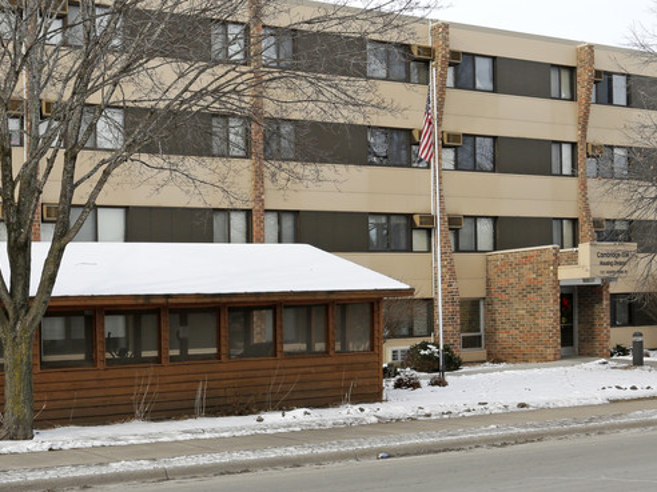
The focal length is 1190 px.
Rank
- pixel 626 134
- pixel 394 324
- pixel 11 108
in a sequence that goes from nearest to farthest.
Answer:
pixel 11 108 < pixel 394 324 < pixel 626 134

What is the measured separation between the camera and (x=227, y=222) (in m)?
34.0

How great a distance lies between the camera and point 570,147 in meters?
42.0

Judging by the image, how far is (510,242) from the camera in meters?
40.3

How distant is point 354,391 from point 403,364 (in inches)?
450

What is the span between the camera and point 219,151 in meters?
33.3

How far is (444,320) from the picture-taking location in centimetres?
3745

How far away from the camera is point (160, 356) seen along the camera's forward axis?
66.7 feet

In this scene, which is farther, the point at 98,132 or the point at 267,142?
the point at 98,132

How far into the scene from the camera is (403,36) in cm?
3543

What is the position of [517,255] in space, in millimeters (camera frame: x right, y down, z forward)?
(6024, 283, 38374)

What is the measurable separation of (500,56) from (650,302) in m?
10.2

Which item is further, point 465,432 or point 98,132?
point 98,132

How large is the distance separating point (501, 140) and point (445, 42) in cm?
439

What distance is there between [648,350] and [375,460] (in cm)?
2894

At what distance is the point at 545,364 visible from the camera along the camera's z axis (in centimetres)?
3682

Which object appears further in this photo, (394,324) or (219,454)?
(394,324)

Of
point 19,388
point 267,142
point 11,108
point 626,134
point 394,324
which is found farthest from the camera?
point 626,134

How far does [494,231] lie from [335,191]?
6.62 m

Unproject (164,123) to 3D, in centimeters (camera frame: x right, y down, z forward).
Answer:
(-248, -186, 1796)

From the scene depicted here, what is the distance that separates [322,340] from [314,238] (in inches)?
534

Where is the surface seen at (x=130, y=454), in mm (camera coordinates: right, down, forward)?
(-2580, 2698, 15670)

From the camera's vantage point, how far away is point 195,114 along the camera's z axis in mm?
18100
